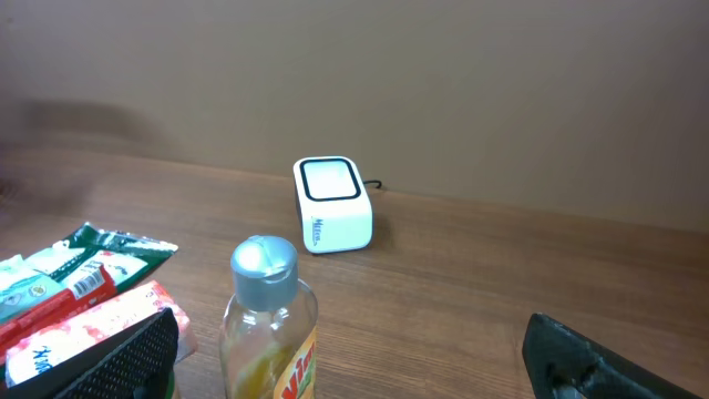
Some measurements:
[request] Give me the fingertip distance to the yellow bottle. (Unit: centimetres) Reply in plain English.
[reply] Around 9.3 centimeters to the yellow bottle.
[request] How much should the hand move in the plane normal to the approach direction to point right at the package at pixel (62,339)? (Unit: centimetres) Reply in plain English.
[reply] Move 14.9 centimeters left and 7.2 centimeters down.
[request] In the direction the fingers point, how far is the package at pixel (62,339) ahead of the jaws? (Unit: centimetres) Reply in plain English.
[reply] The package at pixel (62,339) is 6.4 centimeters ahead.
